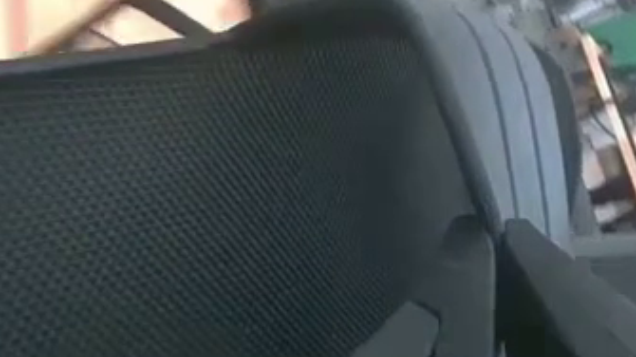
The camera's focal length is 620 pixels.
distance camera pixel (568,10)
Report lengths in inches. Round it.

157 in or so.

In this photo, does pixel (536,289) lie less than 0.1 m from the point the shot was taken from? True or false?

True.

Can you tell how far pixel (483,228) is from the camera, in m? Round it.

0.09 m from the camera.

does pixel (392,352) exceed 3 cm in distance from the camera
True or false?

True.

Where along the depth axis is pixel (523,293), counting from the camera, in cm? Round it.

8 cm from the camera.

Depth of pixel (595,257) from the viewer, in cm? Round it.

It's about 116 cm away.

